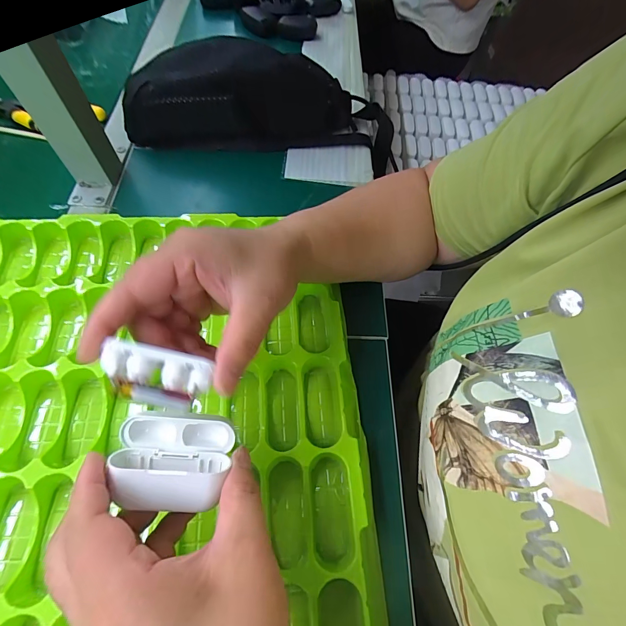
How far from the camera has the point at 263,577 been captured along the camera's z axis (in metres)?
0.165

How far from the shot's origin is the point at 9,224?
33.7cm

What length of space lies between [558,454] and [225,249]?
8.55 inches

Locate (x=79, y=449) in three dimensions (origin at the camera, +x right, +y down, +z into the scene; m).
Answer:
(-0.183, 0.107, 0.274)

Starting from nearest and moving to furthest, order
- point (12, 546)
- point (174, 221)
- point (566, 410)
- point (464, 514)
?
point (566, 410)
point (464, 514)
point (12, 546)
point (174, 221)

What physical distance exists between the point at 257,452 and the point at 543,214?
0.840 ft

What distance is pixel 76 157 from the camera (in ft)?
1.205

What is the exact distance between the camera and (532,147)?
221mm

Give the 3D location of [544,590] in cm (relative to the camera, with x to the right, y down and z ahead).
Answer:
(11.0, 13.2, 16.6)

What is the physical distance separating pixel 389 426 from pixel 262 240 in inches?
7.74

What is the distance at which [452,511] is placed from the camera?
0.217m

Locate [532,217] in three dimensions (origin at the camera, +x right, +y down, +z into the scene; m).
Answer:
(0.146, -0.064, 0.233)

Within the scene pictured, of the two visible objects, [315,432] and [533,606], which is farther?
[315,432]

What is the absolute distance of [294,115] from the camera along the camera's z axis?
17.44 inches

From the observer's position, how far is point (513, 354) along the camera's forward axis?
0.691 ft

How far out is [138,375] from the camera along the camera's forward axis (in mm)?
185

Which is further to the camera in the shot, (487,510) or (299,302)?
(299,302)

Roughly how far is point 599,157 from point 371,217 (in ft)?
0.495

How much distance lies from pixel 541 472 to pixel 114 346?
0.239m

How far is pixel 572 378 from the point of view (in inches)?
7.45

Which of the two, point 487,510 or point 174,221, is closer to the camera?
point 487,510

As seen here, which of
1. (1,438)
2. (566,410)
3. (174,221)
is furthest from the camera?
(174,221)

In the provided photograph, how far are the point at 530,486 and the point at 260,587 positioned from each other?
149 millimetres
